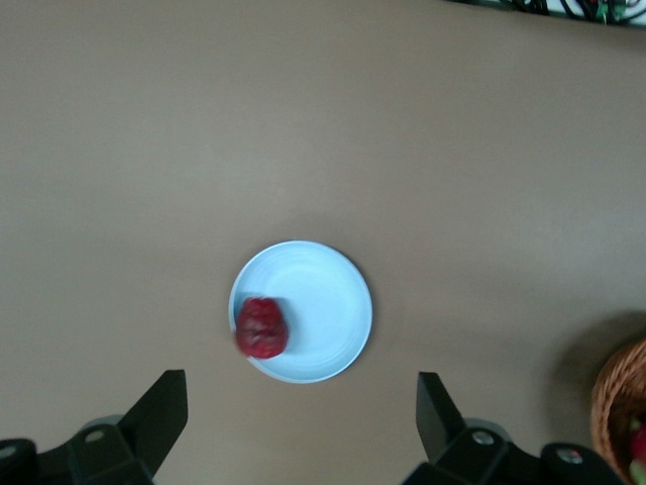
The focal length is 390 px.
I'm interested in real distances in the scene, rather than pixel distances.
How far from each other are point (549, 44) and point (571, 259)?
281mm

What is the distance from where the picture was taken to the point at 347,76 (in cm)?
53.5

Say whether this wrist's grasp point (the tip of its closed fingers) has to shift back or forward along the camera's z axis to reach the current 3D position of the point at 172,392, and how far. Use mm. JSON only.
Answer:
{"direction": "back", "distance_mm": 28}

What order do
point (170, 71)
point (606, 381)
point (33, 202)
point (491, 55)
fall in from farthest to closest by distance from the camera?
point (33, 202)
point (170, 71)
point (491, 55)
point (606, 381)

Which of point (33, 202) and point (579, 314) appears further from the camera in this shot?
point (33, 202)

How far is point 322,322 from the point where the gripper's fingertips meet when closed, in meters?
0.394

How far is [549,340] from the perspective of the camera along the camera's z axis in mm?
525

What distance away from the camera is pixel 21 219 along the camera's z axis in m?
0.607

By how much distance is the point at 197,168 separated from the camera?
22.37 inches

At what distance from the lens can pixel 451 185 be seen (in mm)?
528

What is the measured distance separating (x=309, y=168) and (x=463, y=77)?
0.239m

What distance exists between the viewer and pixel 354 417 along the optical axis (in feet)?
1.844

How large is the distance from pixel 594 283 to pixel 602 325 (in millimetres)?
58

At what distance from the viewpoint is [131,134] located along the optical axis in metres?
0.577

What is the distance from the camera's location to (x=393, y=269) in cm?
54.4

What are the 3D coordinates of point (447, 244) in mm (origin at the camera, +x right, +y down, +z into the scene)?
(166, -4, 533)

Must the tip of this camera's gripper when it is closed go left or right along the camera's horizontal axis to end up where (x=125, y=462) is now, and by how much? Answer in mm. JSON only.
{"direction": "left", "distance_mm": 35}

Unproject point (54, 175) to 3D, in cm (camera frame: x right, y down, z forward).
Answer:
(-41.8, -11.0, 59.6)

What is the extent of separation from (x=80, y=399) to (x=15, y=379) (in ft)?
0.376

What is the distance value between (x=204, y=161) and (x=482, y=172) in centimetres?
39.0

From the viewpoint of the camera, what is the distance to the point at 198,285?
22.79 inches

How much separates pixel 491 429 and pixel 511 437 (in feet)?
1.721

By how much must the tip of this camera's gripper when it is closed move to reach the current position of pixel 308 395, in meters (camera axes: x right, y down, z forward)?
(-0.016, 0.154, 0.404)

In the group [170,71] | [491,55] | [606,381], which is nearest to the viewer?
[606,381]

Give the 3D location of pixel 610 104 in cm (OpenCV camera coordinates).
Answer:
(36.5, -18.3, 49.9)

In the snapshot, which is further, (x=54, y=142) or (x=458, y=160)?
(x=54, y=142)

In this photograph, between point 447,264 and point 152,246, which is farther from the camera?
point 152,246
